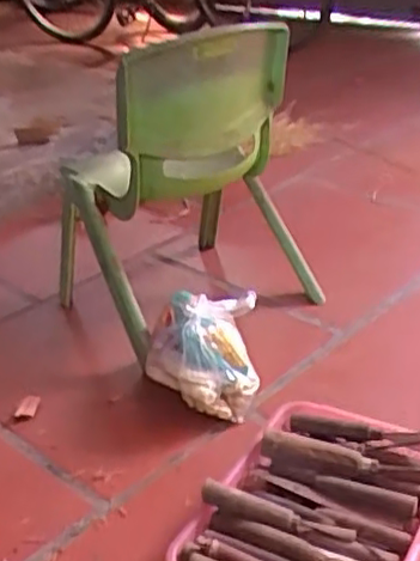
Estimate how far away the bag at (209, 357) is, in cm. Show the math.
Edges: (202, 293), (202, 413)
Real size: about 17.6 cm
Size in pixels = 413 - 293 = 120 px
Focal length: about 760 px
Depth = focal length * real size / size in pixels = 760 * 17.6 / 120 = 111.5 cm
